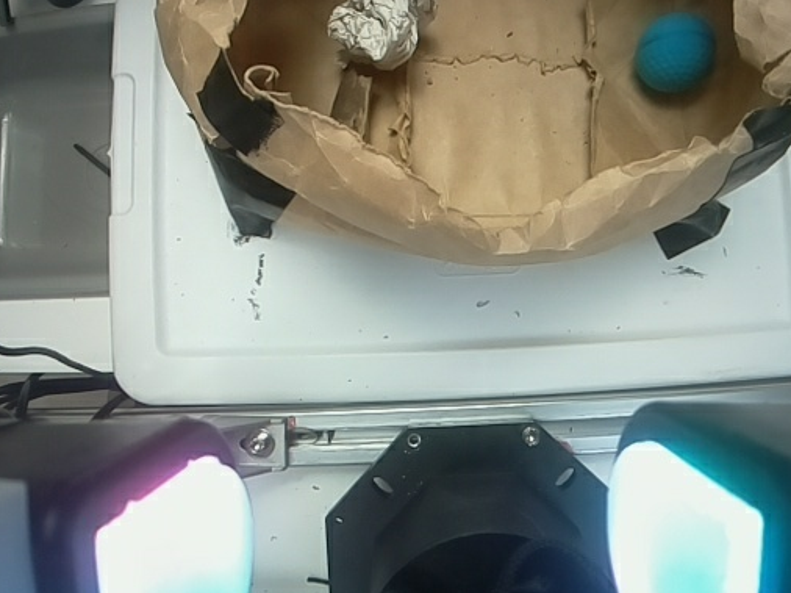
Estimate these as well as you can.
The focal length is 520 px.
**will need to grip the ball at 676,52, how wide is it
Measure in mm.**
41 millimetres

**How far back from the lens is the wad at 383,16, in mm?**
247 millimetres

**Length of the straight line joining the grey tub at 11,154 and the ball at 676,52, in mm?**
412 millimetres

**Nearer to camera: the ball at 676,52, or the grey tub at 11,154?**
The ball

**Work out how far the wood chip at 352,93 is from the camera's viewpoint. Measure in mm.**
275 millimetres

